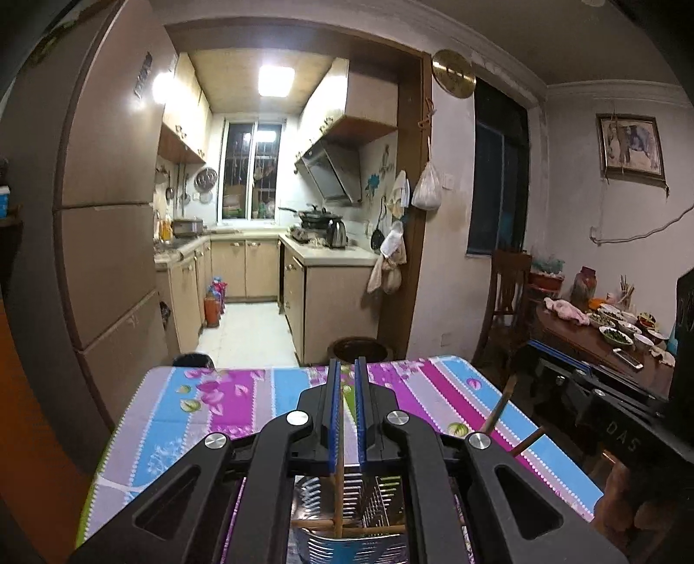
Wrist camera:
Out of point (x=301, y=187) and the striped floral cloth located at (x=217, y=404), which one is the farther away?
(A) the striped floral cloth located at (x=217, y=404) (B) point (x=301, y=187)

(B) point (x=301, y=187)

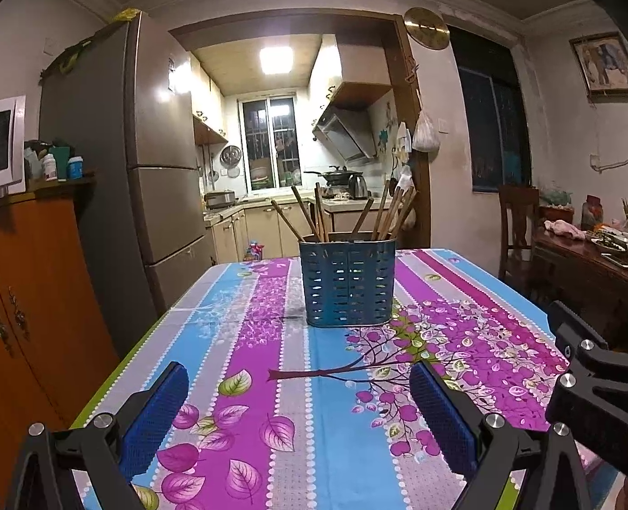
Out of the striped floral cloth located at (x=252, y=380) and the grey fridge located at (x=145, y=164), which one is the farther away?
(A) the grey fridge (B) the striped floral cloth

(A) the grey fridge

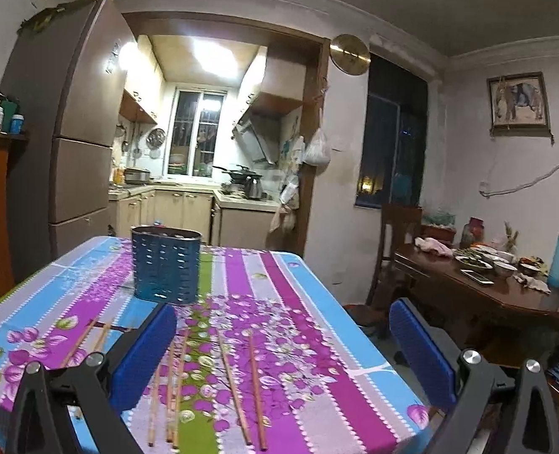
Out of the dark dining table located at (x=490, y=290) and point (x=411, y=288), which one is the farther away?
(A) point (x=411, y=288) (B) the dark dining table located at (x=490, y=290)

(A) point (x=411, y=288)

